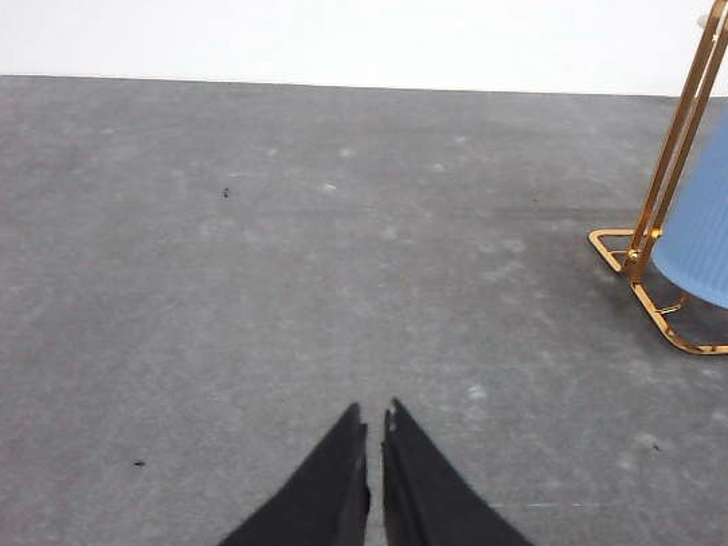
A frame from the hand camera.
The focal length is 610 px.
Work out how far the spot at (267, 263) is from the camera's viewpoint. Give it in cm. About 38.3 centimeters.
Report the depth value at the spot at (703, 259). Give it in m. Around 0.291 meters.
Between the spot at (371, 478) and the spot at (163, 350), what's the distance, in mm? Straight line: 223 millimeters.
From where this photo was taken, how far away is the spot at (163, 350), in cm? About 31.0 centimeters.
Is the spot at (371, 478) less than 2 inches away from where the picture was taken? no
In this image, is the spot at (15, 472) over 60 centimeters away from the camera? no
